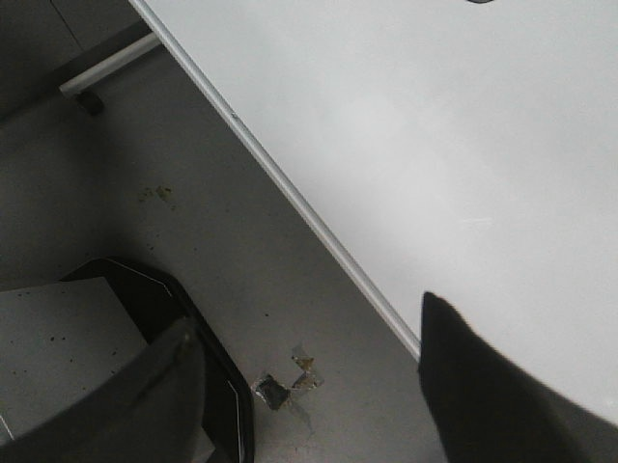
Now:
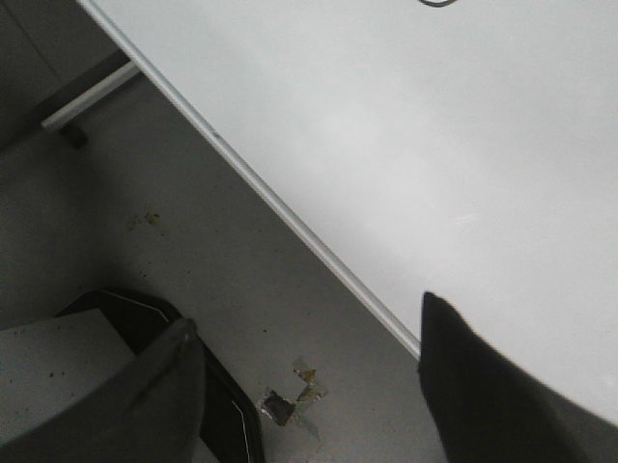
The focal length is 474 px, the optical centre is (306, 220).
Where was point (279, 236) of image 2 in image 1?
[288, 222]
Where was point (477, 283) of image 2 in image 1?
[486, 289]
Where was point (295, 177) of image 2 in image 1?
[310, 165]
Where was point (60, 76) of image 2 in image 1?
[82, 42]
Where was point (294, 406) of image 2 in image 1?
[288, 392]
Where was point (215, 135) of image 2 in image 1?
[233, 115]
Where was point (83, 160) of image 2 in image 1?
[99, 129]
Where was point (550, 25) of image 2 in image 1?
[592, 29]
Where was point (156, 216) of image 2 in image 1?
[168, 191]
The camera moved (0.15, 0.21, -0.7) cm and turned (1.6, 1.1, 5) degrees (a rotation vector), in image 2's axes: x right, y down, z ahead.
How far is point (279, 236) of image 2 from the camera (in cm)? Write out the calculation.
Match in image 1: (288, 222)
Lens distortion: small
With the camera's turn undone = (288, 222) rotated by (-1.6, -1.1, -5) degrees = (280, 237)
Shift in x = 280 - 279 = 1 px, too small to triangulate
Depth ≈ 117.1 cm
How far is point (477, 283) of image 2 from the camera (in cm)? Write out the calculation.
Match in image 1: (486, 289)
Lens distortion: small
With the camera's turn undone = (486, 289) rotated by (-1.6, -1.1, -5) degrees = (482, 286)
Shift in x = 482 - 477 = 5 px, too small to triangulate
Depth ≈ 36.8 cm
